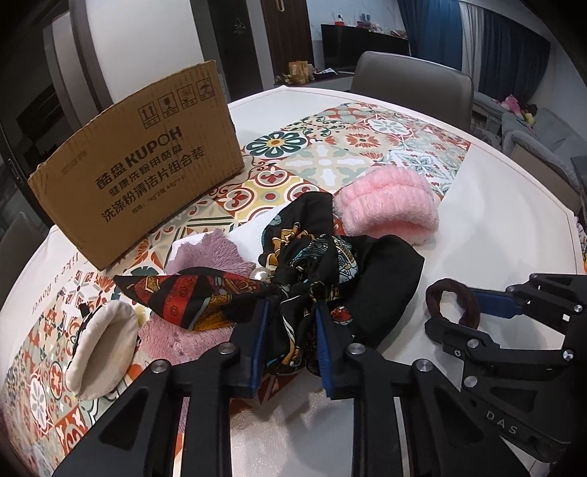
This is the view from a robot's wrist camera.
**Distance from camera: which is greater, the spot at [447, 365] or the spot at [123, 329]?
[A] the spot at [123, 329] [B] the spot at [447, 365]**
A

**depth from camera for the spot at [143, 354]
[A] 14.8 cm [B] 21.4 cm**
A

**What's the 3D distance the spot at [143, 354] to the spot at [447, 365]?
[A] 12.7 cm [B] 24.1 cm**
B

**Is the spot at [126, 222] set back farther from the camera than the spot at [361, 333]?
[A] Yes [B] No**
A

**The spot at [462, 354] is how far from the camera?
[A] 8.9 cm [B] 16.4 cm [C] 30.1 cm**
A

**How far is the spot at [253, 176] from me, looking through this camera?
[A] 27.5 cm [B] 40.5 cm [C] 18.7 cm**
A

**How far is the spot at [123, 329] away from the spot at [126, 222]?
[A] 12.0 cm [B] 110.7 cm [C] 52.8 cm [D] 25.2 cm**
A

